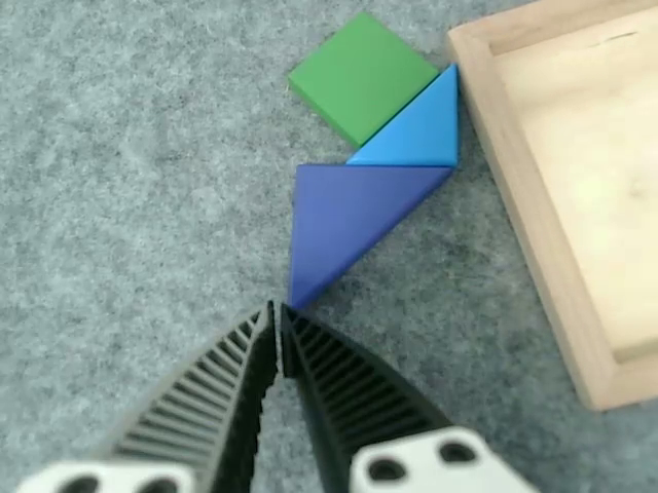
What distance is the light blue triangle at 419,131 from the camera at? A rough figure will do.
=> Approx. 6 in
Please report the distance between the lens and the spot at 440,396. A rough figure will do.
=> Approx. 5 in
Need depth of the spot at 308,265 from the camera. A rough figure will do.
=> Approx. 5 in
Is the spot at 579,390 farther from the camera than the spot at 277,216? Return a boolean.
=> False
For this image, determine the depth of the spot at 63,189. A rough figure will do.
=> Approx. 6 in
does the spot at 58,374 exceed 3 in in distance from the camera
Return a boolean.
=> True
